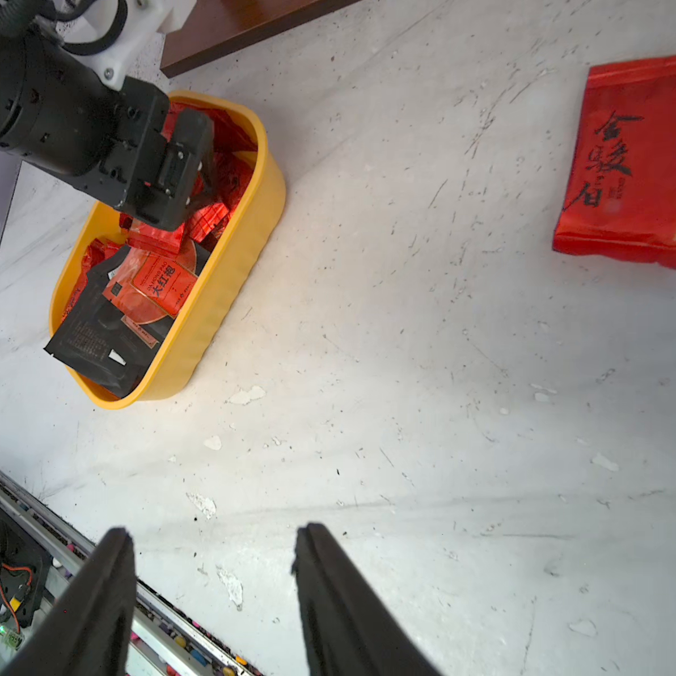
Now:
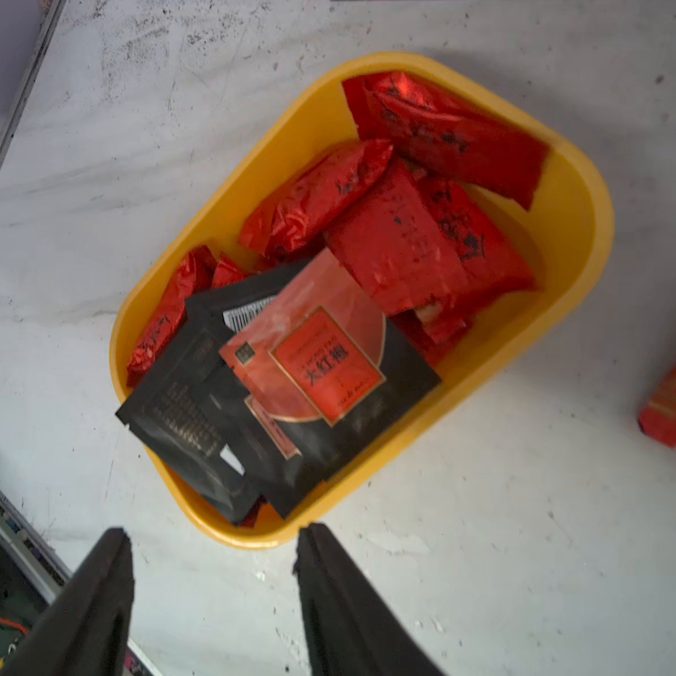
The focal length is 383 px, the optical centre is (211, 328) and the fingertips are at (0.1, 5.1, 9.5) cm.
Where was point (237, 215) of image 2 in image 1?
[115, 215]
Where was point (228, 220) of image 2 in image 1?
[109, 220]
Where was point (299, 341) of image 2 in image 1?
[145, 270]
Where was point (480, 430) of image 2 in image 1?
[279, 300]
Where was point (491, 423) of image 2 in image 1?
[284, 293]
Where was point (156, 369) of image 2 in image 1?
[70, 317]
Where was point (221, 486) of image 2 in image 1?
[111, 376]
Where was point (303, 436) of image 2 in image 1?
[158, 330]
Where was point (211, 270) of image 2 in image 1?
[102, 252]
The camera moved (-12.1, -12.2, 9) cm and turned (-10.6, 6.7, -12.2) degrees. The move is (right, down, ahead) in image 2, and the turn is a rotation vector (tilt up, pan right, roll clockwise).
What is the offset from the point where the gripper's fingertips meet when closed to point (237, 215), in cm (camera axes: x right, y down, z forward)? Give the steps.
Match in image 1: (115, 215)
Lens distortion: small
Corrected for the turn = (115, 215) rotated by (10.6, -6.7, 12.2) degrees = (93, 101)
Parallax in x = 93 - 237 = -144 px
Pixels from centre = 93 - 211 = -118 px
Depth = (focal length × move right - pixels from centre × move ahead) / parallax = (383 × (-12.1) - (-118) × 9) / (-144) = (-4634.3 - (-1062)) / (-144) = -3572.3 / (-144) = 24.8 cm
Right of the camera ≈ 1.7 cm
Down from the camera ≈ -6.8 cm
Offset = (right, down, depth) - fingertips = (1.7, -6.8, 24.8) - (0.1, 5.1, 9.5) = (1.6, -11.9, 15.3) cm
Would closing now pinch that exact spot? no
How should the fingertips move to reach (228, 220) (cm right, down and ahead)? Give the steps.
Match in image 1: (109, 220)
Lens distortion: small
Corrected for the turn = (109, 220) rotated by (10.6, -6.7, 12.2) degrees = (86, 106)
Parallax in x = 86 - 228 = -142 px
Pixels from centre = 86 - 211 = -125 px
Depth = (focal length × move right - pixels from centre × move ahead) / parallax = (383 × (-12.1) - (-125) × 9) / (-142) = (-4634.3 - (-1125)) / (-142) = -3509.3 / (-142) = 24.7 cm
Right of the camera ≈ 1.1 cm
Down from the camera ≈ -6.5 cm
Offset = (right, down, depth) - fingertips = (1.1, -6.5, 24.7) - (0.1, 5.1, 9.5) = (1.0, -11.6, 15.2) cm
Would closing now pinch that exact spot? no
